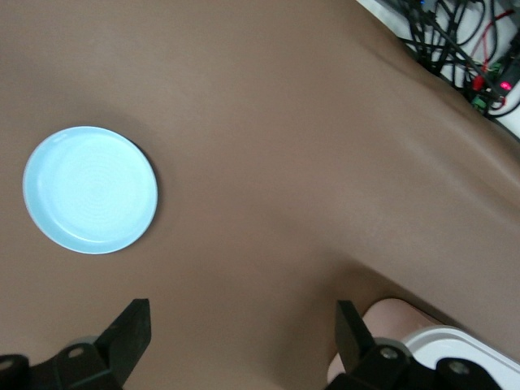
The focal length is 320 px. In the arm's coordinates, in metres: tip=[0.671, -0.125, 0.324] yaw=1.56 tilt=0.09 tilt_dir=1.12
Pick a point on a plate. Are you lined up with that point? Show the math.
Plate: at (91, 184)
Spot straight below the gripper: (239, 212)
Error right in the picture ≈ -0.217 m
Error up in the picture ≈ 0.049 m
Picture right, in the arm's axes = (cos(yaw), sin(yaw)) = (cos(1.56), sin(1.56)) = (0.011, 1.000)
Picture up, in the arm's axes = (-sin(yaw), cos(yaw)) = (-1.000, 0.011)
Move = error right × picture right + error up × picture up = -0.217 × (0.011, 1.000) + 0.049 × (-1.000, 0.011) = (-0.051, -0.216) m
Goal = tip + move = (0.671, -0.125) + (-0.051, -0.216) = (0.620, -0.341) m
Length of the move = √((-0.051)² + (-0.216)²) = 0.222 m
Lined up (within 0.02 m)? 0.222 ≥ 0.02, so no
